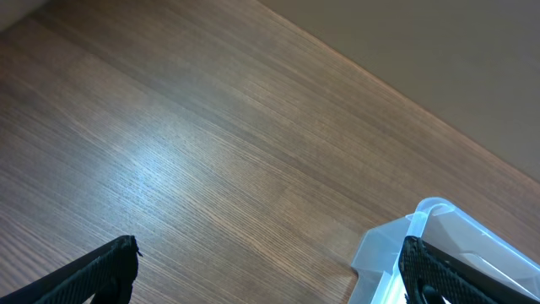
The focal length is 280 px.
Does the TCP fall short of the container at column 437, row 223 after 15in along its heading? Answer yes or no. no
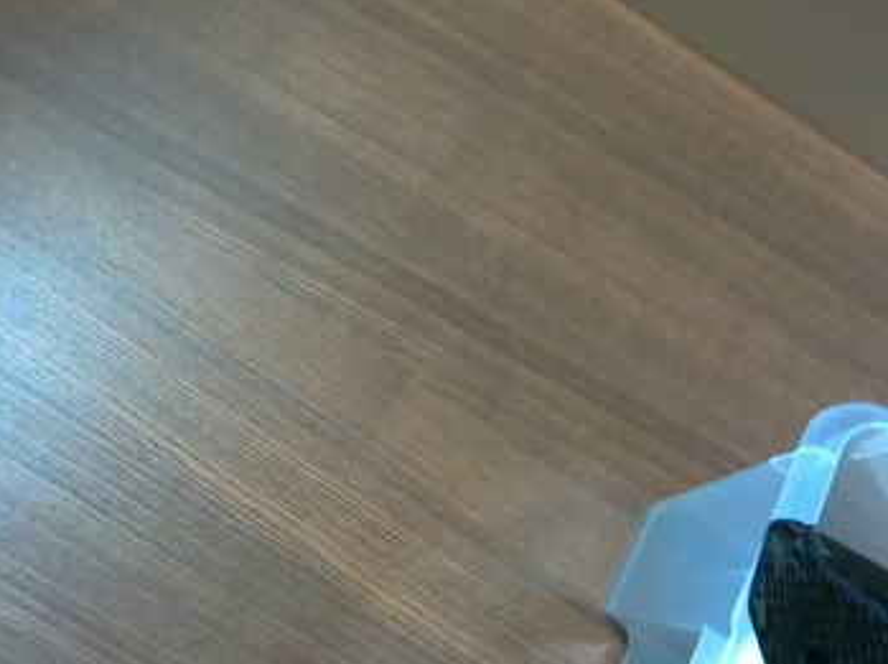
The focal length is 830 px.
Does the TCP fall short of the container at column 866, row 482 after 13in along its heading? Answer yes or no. no
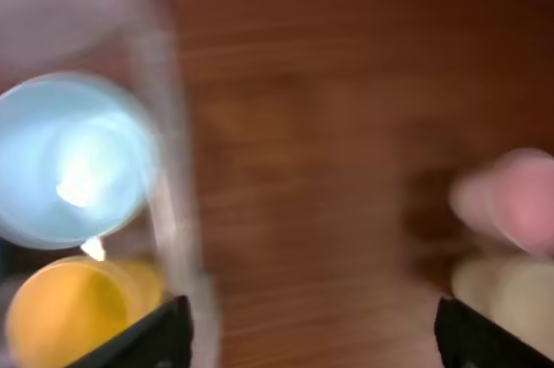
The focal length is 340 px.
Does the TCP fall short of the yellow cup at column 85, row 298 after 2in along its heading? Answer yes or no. yes
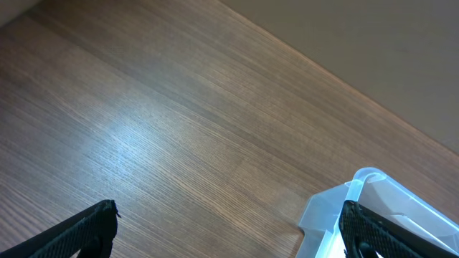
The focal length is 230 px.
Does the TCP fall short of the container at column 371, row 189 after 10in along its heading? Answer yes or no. no
